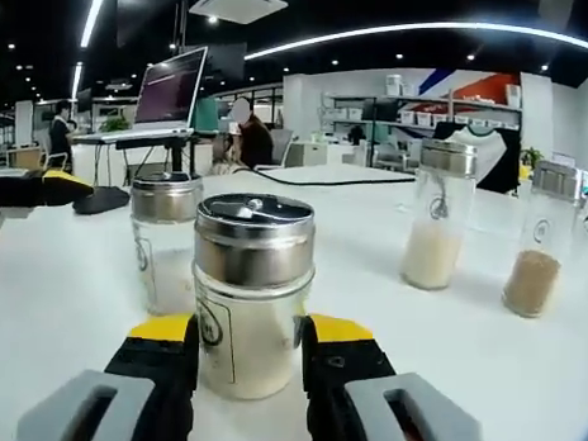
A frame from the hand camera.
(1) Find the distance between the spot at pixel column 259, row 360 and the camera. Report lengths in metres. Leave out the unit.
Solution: 0.09
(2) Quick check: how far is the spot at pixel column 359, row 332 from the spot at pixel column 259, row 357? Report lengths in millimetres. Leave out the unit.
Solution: 39
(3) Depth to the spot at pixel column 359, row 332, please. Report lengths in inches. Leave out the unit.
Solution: 4
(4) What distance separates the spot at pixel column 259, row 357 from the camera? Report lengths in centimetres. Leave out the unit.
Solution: 9
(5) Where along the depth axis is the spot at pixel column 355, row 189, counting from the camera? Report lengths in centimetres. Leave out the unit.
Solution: 62
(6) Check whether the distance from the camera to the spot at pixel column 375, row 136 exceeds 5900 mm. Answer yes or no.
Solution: No
